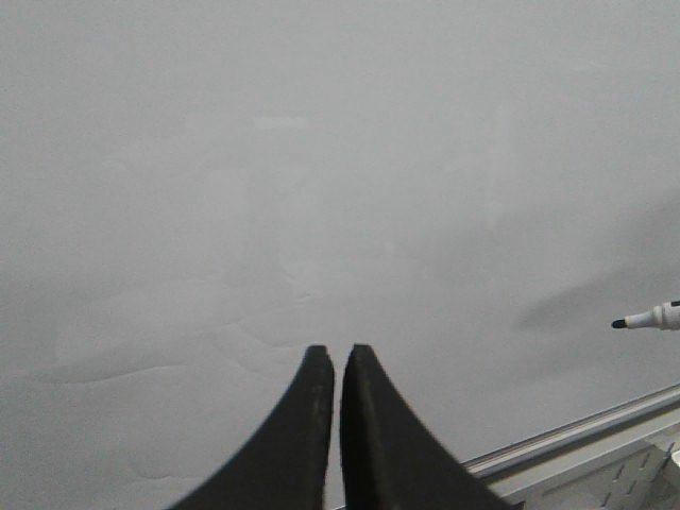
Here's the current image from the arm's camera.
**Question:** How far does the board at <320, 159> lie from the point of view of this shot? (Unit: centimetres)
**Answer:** It's about 21.9 cm away.

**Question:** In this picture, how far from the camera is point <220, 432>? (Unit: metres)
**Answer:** Roughly 0.262 m.

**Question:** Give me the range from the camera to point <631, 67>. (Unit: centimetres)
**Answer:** Roughly 27.5 cm from the viewpoint.

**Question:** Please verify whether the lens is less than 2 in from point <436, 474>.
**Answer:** No.

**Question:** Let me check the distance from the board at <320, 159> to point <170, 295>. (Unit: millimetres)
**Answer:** Straight line: 84 mm.

